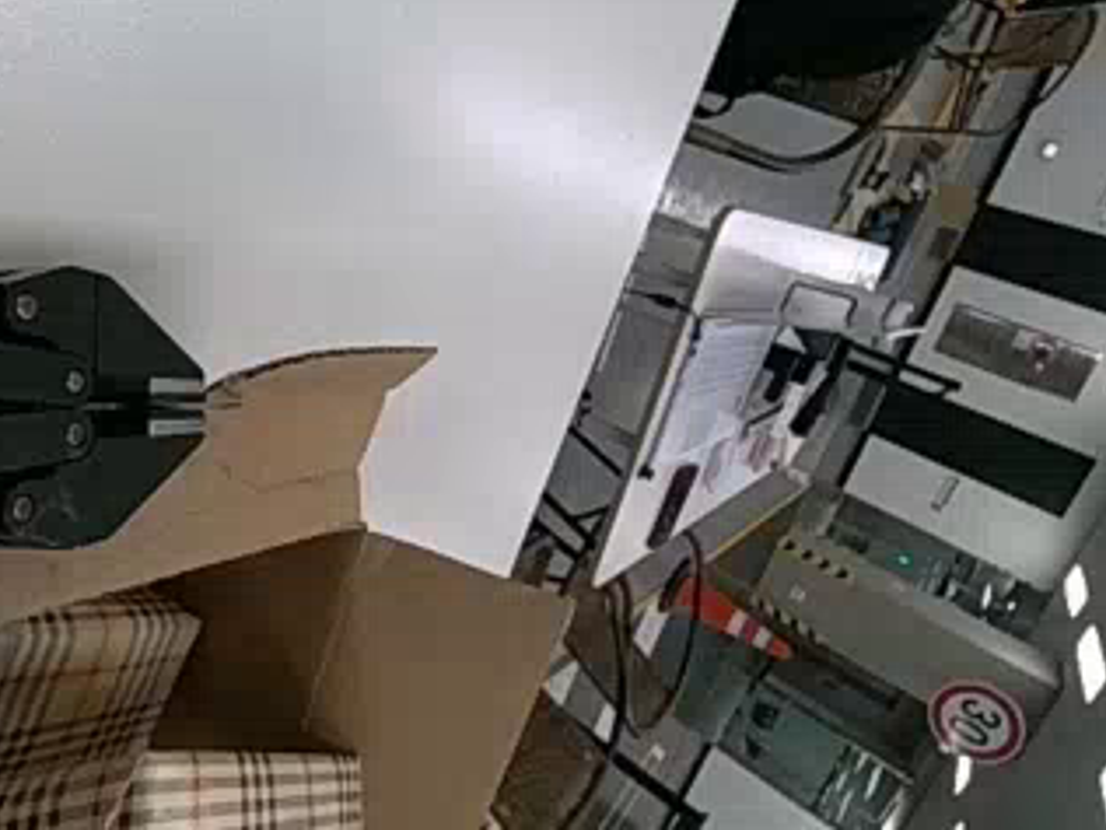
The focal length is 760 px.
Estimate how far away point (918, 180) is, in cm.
448.4
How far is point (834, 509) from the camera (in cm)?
925.9
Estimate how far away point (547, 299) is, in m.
0.469
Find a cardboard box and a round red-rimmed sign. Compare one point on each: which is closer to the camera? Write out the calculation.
Cardboard box: at (376, 653), depth ≈ 25.8 cm
Round red-rimmed sign: at (978, 726), depth ≈ 409.5 cm
Comparison: 25.8 < 409.5
Answer: cardboard box
